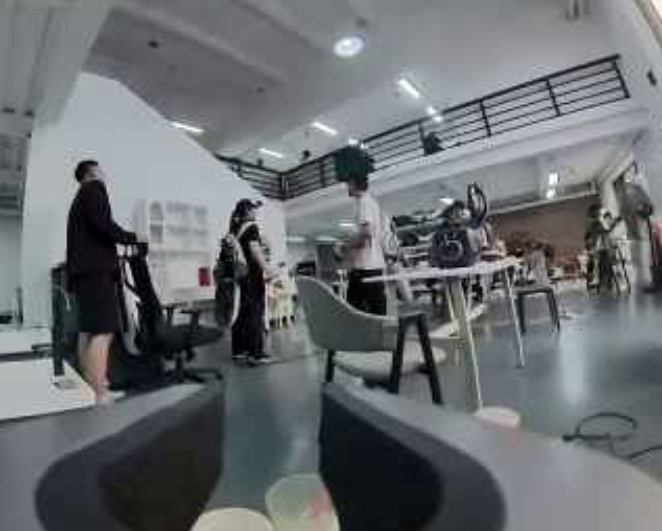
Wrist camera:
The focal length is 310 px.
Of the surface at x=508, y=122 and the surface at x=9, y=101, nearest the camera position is the surface at x=9, y=101.
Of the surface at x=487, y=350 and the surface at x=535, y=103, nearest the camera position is the surface at x=487, y=350.
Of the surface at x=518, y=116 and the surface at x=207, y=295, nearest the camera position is the surface at x=207, y=295.
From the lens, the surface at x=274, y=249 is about 18.4 ft away.
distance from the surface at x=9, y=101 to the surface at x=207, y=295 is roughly 10.7 ft
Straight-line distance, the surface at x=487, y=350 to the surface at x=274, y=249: 12.8 ft.
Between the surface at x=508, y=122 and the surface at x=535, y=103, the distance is 1.9 ft.
